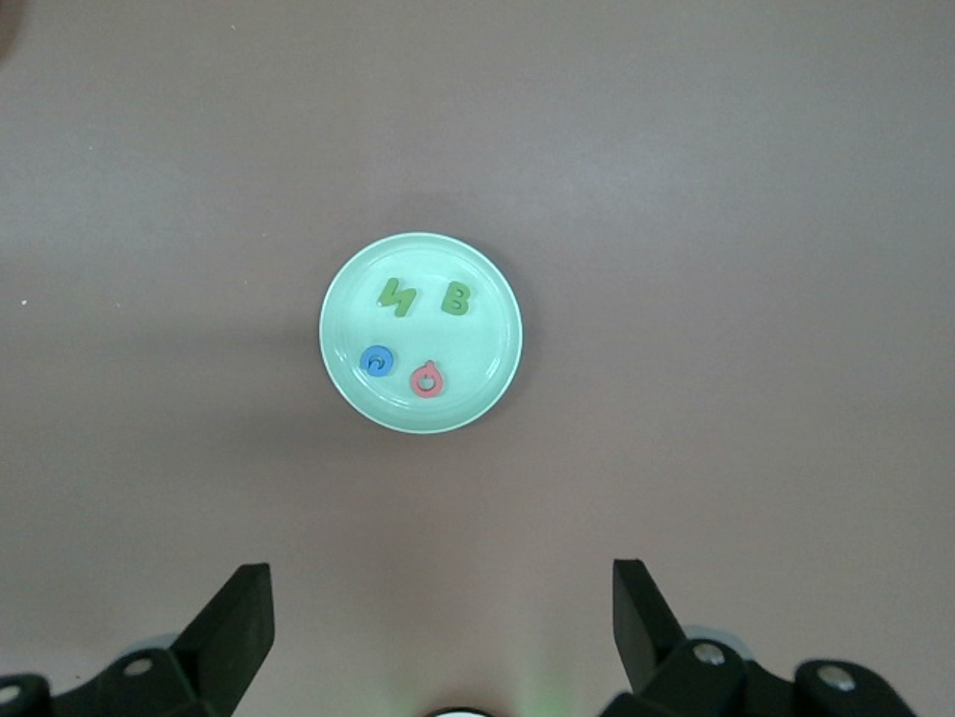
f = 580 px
Operator: Confirm or deny: the mint green plate is wider than 30 centimeters.
Robot: no
